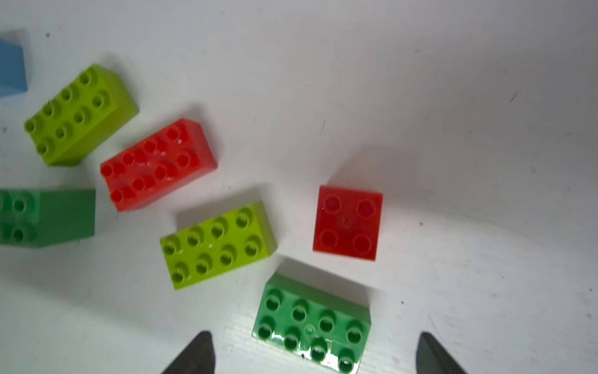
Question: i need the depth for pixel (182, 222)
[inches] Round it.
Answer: ~8 in

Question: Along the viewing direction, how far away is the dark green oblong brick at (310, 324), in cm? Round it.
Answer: ~17 cm

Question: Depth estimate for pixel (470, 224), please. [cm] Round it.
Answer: ~17 cm

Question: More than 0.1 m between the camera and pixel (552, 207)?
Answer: yes

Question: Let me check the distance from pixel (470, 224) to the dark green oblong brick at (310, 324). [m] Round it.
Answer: ~0.11 m

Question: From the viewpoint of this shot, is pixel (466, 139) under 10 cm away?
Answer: no

